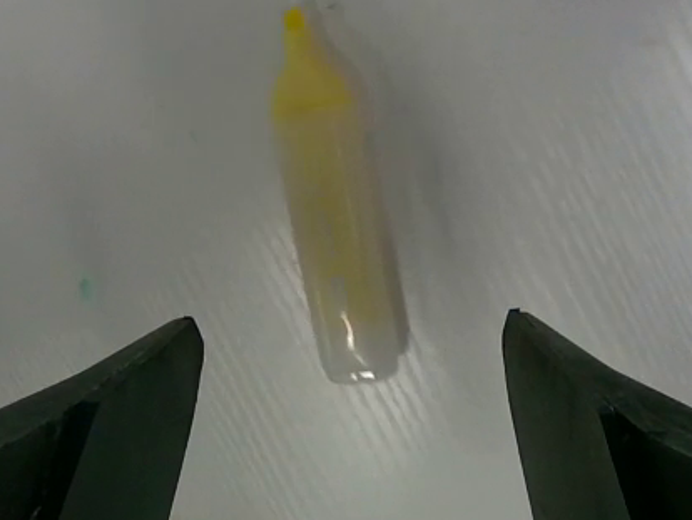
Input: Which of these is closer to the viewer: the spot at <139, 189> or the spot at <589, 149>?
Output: The spot at <589, 149>.
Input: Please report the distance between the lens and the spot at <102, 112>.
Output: About 7.9 inches.
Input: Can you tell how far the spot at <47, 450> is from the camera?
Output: About 3.2 inches.
